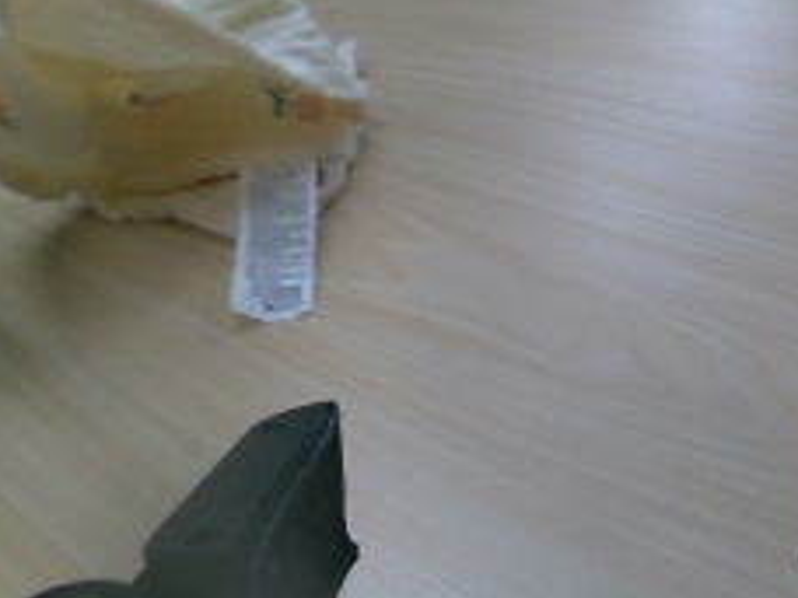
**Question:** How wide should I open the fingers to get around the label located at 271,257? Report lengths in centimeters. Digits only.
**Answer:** 2.8

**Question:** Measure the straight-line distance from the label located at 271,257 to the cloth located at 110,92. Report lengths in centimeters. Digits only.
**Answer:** 7.7

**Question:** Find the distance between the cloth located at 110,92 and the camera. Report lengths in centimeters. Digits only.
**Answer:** 26.2

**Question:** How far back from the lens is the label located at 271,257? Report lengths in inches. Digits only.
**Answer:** 10.8

